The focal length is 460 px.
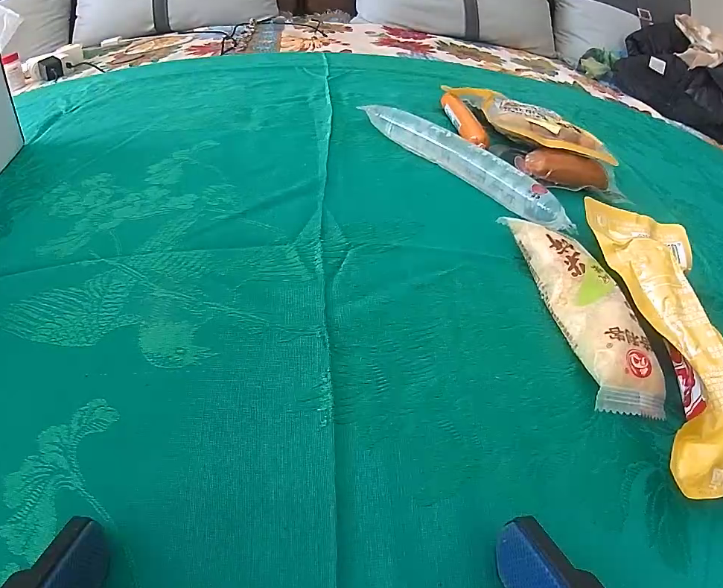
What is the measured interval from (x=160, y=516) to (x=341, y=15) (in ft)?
4.216

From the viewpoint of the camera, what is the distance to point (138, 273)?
0.168 m

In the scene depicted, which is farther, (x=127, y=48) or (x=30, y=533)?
(x=127, y=48)

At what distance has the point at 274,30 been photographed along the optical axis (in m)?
0.907

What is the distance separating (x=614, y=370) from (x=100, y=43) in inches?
48.36

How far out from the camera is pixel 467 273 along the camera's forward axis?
0.608 ft

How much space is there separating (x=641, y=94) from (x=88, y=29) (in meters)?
1.404

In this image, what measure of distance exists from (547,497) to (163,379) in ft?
0.402

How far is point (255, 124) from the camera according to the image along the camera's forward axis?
0.284m

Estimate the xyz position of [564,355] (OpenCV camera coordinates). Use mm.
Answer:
(76, 20, 158)

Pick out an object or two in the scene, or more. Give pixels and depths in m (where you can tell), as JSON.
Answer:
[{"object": "yellow-edged pouch", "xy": [532, 120], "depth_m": 0.257}, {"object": "long yellow pack", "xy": [681, 340], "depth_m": 0.150}, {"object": "sausage pack", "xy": [566, 165], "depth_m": 0.254}, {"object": "clear blue tube pack", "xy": [465, 161]}, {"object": "green cloth", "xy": [220, 325], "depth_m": 0.151}, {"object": "white rice-snack pack", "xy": [584, 302], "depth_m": 0.162}]

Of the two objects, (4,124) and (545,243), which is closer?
(545,243)

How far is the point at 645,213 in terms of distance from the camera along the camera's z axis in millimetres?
263

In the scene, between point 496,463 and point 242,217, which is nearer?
point 496,463

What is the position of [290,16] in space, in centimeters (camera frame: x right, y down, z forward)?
(-15.7, -75.9, 106.2)

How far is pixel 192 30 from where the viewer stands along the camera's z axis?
96.1 centimetres

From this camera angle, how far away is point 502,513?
111 mm

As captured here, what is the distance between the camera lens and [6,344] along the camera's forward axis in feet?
0.446
